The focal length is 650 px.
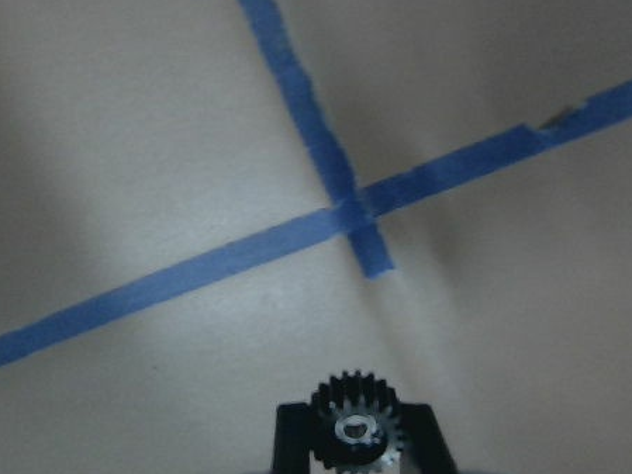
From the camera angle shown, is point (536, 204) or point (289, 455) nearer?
point (289, 455)

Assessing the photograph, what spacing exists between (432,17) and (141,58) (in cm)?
8.1

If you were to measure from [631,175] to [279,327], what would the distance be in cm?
11.3

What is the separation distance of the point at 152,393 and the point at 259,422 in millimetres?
37

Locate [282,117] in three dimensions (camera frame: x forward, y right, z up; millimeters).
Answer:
(186, -10, 34)

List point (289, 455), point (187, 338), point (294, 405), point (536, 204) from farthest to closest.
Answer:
point (187, 338), point (536, 204), point (294, 405), point (289, 455)

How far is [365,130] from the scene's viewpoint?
0.608ft

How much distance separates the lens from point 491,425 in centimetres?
21.7

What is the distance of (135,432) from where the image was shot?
0.23 metres

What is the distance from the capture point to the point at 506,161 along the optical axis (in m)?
0.19

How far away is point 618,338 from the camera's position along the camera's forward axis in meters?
0.20

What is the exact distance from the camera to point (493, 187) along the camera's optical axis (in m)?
0.19

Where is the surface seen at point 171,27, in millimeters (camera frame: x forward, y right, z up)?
(179, -40, 58)

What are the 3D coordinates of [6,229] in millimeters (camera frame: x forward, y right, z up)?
(204, -97, 2)

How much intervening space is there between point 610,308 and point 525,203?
0.04m

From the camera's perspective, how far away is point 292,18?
0.18 m

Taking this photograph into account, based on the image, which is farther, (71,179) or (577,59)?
(71,179)

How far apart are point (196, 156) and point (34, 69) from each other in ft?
0.17

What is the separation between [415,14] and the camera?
17.4 centimetres

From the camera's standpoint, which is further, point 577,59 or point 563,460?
point 563,460

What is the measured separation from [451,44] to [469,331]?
0.287 ft

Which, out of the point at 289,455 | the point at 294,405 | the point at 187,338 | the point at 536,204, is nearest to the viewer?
the point at 289,455

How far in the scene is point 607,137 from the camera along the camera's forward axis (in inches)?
7.16
